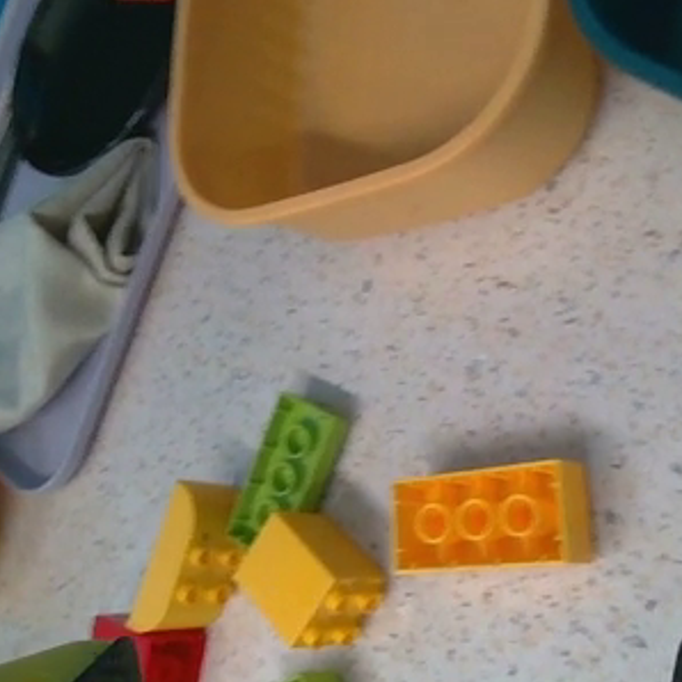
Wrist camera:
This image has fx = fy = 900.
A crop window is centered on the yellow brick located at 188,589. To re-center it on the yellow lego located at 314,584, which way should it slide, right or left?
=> Right.
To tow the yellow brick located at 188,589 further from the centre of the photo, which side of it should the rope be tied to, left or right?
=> Left.
